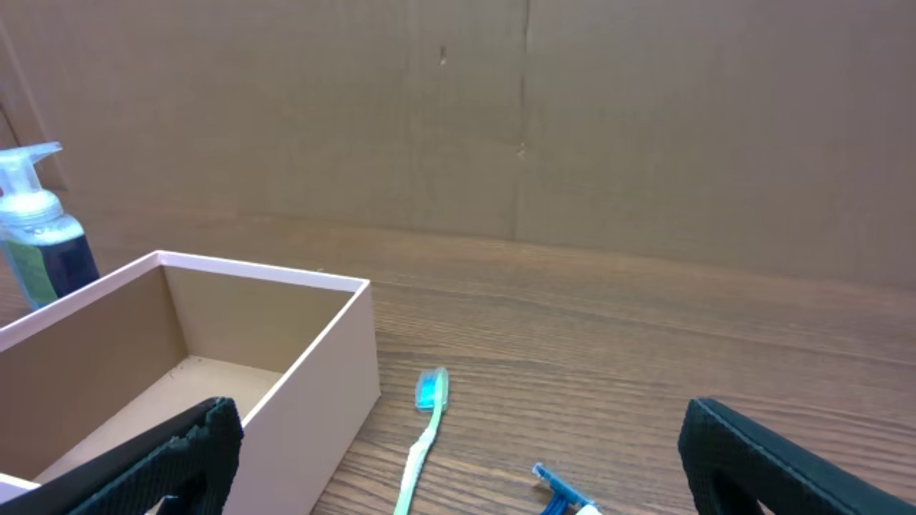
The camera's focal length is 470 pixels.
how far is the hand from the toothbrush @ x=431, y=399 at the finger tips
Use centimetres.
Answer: 27.6
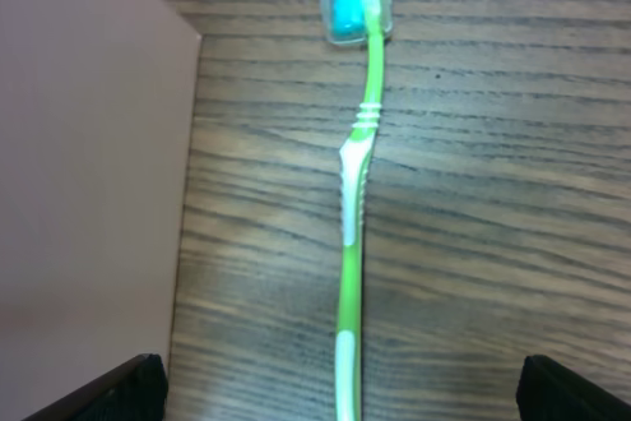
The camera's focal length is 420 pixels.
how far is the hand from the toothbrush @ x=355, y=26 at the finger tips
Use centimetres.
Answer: 11.8
